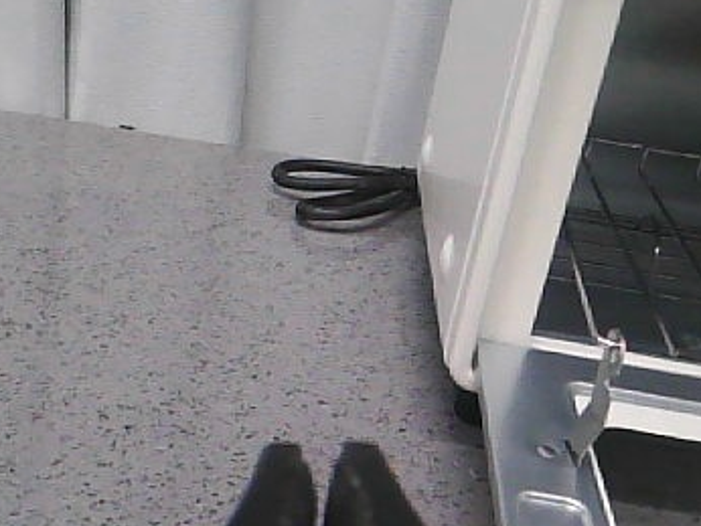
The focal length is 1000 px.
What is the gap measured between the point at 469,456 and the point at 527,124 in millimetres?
120

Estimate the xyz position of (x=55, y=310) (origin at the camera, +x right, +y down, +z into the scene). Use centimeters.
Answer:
(-12.0, 1.9, 40.4)

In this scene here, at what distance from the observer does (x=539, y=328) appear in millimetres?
355

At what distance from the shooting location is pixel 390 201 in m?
0.549

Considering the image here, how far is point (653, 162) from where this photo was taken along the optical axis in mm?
514

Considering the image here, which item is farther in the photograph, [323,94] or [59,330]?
[323,94]

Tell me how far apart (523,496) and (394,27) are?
1.219ft

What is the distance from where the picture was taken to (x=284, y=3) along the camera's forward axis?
1.925 feet

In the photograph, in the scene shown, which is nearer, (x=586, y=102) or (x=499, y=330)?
(x=586, y=102)

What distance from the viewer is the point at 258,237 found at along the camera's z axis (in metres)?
0.497

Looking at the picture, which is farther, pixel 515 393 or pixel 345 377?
pixel 345 377

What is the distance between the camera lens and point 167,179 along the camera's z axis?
54.8cm

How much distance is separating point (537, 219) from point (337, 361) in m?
0.113

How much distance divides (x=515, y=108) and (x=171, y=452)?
0.518 feet

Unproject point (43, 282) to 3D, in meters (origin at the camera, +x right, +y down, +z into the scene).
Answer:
(-0.131, 0.008, 0.423)

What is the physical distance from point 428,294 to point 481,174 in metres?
0.144

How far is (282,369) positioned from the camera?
1.277 feet

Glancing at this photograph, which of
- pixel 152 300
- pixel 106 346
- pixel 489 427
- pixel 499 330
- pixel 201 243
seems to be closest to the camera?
pixel 489 427

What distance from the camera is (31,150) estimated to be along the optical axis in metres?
0.555

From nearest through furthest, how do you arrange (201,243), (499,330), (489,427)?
(489,427) < (499,330) < (201,243)

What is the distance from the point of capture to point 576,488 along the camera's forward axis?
0.281m

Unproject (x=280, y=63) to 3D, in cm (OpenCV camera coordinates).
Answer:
(-4.3, -12.1, 60.3)

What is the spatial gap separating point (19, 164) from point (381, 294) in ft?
0.711
